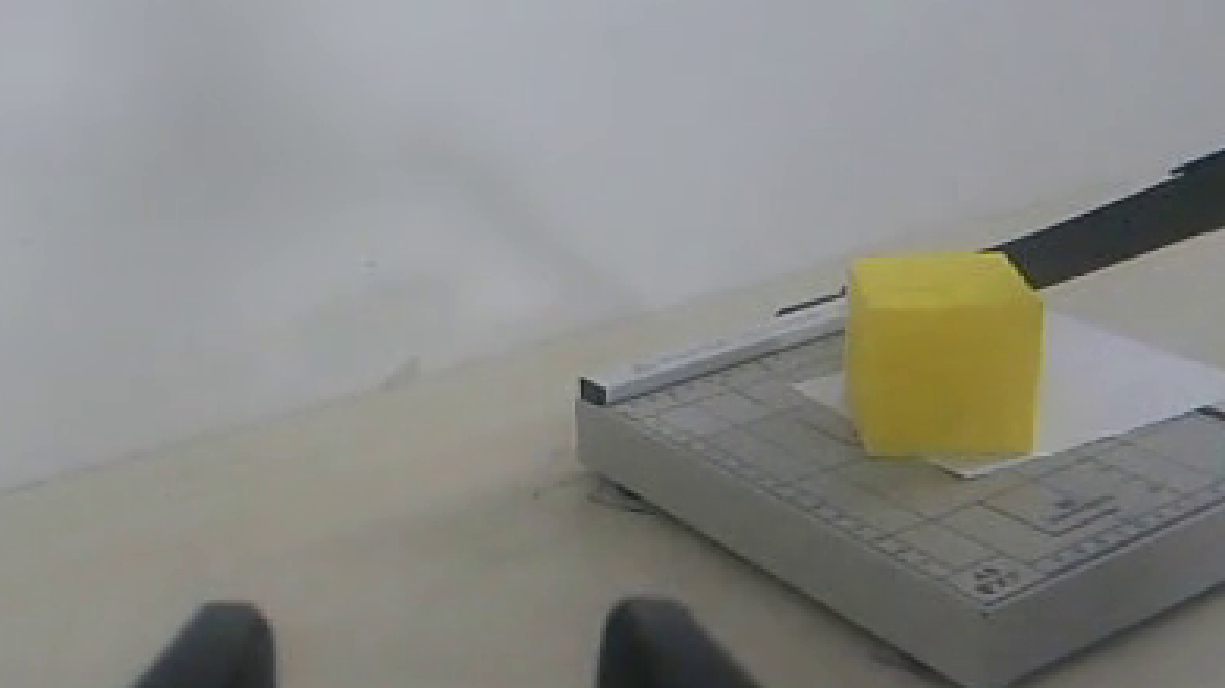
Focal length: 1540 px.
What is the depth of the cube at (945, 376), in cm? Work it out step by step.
Physical size ≈ 7.8 cm
Edge pixels: (945, 256), (945, 453)
Size in pixels = 453 - 256 = 197 px
Depth = focal length × physical size / size in pixels = 1540 × 7.8 / 197 = 61.0 cm
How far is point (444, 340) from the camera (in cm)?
78.8
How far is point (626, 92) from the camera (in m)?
0.790
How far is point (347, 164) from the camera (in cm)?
72.6
